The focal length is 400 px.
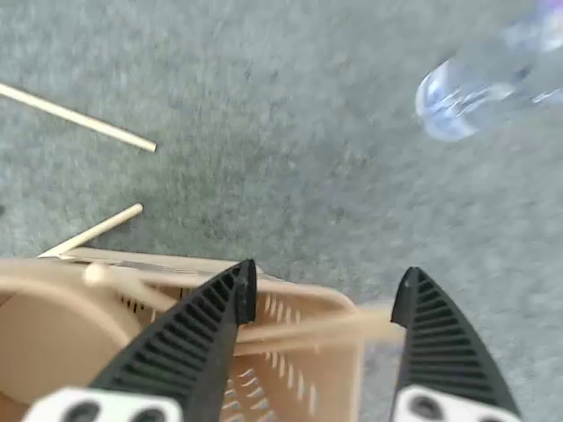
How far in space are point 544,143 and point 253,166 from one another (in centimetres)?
27.9

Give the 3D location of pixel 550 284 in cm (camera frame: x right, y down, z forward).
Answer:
(24.2, 6.7, 36.9)

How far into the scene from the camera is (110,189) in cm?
27.6

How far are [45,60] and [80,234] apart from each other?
122mm

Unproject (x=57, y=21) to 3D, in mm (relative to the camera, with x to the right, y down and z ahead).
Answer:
(-161, -132, 275)

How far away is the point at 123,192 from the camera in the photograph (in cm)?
27.8

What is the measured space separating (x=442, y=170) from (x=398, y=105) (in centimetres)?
6.8

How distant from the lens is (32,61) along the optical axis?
269mm

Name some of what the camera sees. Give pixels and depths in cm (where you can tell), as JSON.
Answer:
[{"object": "cup", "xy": [44, 343], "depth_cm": 24.8}, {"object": "blurred chopstick", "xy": [303, 331]}]

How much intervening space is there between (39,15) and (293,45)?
181mm

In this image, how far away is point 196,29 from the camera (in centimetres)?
29.8

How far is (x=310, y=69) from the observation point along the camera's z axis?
1.044 ft

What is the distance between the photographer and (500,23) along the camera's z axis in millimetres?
370

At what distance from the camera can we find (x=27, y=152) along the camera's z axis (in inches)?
10.39

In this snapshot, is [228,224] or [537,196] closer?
[228,224]

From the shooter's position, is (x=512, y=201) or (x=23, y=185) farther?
(x=512, y=201)

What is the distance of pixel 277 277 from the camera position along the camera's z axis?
0.983 ft
